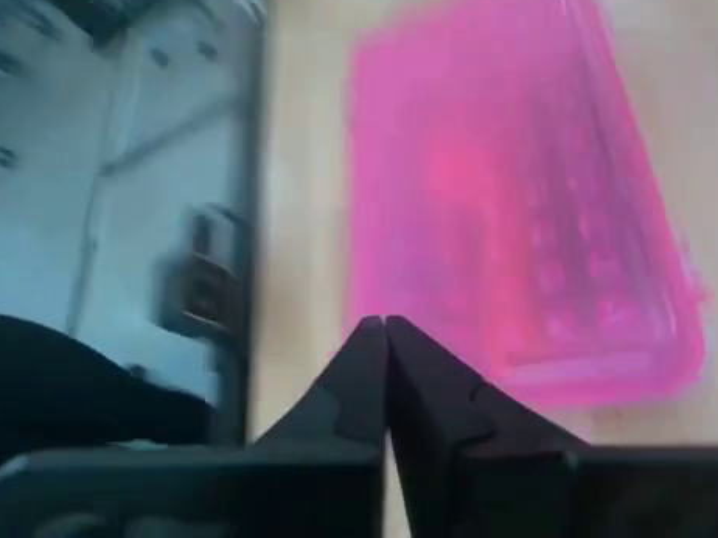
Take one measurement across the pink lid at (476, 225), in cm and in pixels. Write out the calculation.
Real span ≈ 15.9 cm
Edge pixels: (350, 268), (649, 167)
Apparent span = √((649 − 350)² + (268 − 167)²) = 316 px
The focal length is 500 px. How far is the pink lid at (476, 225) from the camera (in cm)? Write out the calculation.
Distance = focal length × real span ÷ apparent span = 500 × 15.9 ÷ 316 = 25.2 cm
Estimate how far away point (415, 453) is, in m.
0.079
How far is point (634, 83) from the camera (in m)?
0.237
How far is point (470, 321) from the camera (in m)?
0.244
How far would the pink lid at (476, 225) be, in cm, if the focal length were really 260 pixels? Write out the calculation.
Distance = focal length × real span ÷ apparent span = 260 × 15.9 ÷ 316 = 13.1 cm
